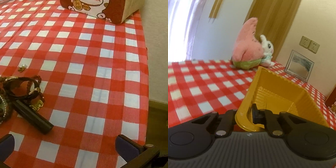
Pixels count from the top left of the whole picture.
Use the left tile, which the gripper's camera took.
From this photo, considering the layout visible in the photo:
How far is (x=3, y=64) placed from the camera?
0.318 meters

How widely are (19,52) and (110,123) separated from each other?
257mm

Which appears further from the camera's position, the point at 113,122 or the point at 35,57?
the point at 35,57

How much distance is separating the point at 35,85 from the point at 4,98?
6.3cm

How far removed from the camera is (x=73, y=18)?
0.433 m

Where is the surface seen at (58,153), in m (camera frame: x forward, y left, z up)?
(0.198, 0.034, -0.095)

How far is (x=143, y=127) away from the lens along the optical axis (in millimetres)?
221

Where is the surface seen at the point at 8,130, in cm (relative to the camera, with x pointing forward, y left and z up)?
(21.7, 11.8, -7.3)

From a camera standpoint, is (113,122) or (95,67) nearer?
(113,122)

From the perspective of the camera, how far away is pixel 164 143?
0.937 metres

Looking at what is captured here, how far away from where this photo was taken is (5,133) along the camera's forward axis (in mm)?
213

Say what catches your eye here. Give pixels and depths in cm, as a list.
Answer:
- checked tablecloth [86, 63]: 31.1 cm
- tiny trinket [22, 67]: 30.8 cm

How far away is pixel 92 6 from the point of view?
1.350 ft

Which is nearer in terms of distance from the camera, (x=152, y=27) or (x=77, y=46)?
(x=77, y=46)

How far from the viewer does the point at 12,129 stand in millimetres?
219

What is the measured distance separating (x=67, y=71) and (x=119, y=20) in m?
0.216

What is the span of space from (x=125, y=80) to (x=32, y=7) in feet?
1.462

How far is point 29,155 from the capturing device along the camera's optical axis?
0.635ft
